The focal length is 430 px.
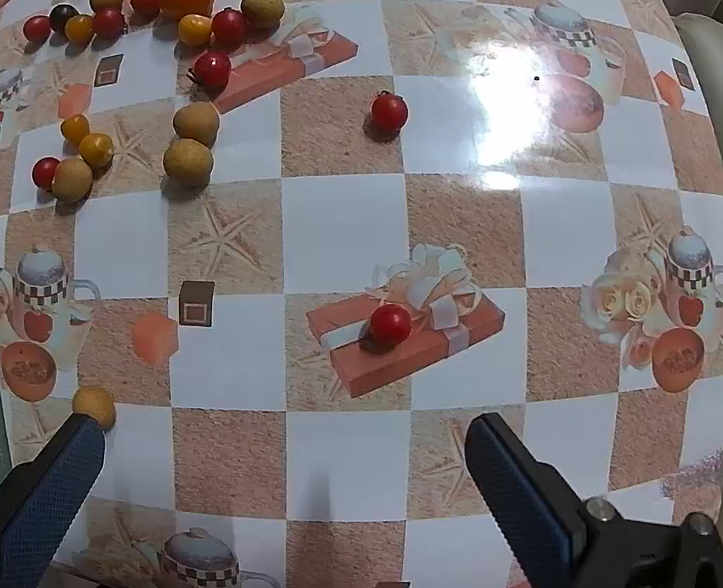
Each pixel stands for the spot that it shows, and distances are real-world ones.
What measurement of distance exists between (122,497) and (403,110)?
282 mm

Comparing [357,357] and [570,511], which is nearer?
[570,511]

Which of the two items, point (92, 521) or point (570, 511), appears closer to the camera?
point (570, 511)

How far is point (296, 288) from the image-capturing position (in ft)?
0.742

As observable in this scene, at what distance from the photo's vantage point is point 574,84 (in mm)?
235

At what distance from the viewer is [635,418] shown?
0.742 feet

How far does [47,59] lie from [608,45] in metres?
0.420

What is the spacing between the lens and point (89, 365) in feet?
0.724

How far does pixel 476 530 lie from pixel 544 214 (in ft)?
0.601

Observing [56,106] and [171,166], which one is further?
[56,106]

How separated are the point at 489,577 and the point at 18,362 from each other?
335 mm

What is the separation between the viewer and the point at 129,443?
21.9cm

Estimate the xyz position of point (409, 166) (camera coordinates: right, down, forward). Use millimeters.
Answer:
(28, -70, 230)

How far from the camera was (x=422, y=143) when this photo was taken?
0.758 ft

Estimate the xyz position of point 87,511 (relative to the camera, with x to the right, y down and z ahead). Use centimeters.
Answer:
(-17.1, 14.4, 21.2)

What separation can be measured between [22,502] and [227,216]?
188 millimetres

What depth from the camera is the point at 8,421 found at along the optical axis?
216 millimetres

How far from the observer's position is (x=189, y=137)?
21.3cm

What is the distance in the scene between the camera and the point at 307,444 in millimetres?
222

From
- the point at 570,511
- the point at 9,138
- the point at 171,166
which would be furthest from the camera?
the point at 9,138

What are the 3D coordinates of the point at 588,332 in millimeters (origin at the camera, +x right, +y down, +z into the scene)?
(135, 22, 229)

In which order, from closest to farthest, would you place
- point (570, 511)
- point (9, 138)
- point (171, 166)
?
point (570, 511) → point (171, 166) → point (9, 138)

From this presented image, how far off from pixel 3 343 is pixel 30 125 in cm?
16.1
